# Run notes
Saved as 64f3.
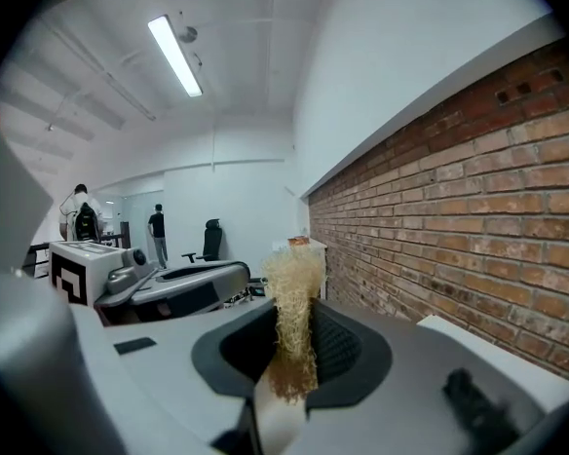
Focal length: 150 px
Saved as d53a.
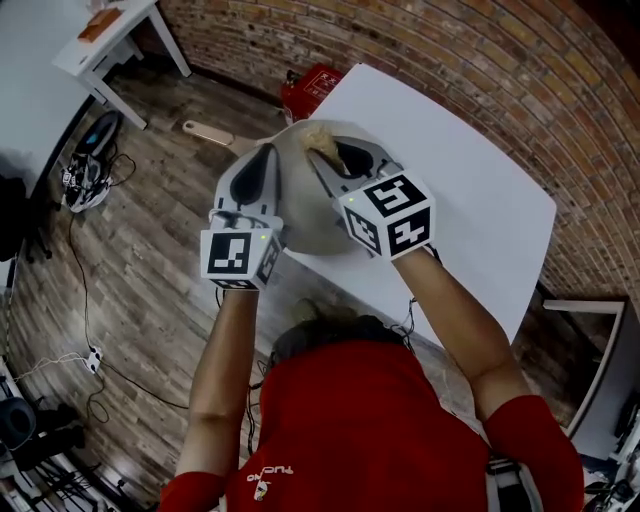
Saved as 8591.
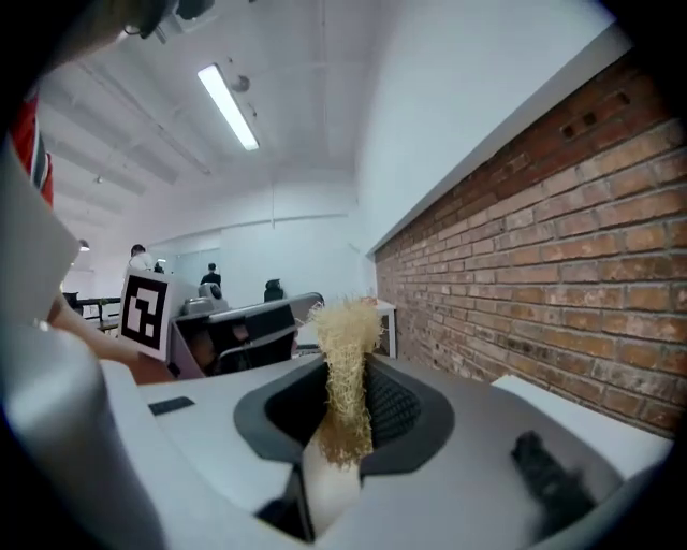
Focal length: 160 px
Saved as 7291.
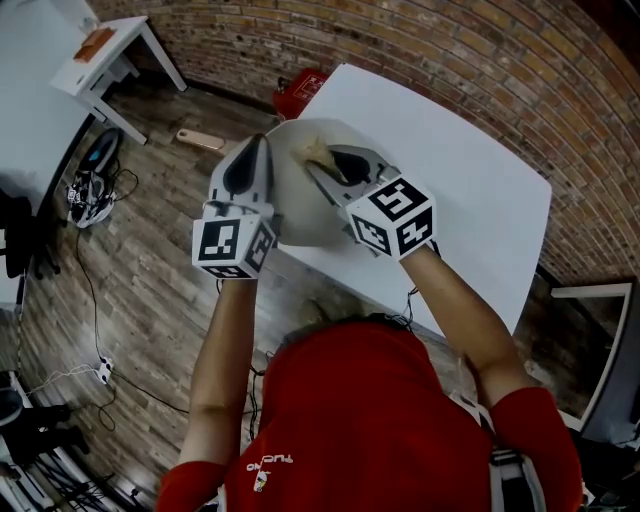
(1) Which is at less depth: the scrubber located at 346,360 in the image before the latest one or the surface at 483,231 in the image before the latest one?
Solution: scrubber located at 346,360 in the image before the latest one
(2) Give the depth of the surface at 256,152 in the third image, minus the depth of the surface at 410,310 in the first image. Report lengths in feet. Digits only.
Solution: 5.7
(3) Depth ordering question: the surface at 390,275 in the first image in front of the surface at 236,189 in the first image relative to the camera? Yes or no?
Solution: Yes.
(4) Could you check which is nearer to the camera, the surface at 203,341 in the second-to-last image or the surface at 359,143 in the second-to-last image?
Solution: surface at 203,341 in the second-to-last image
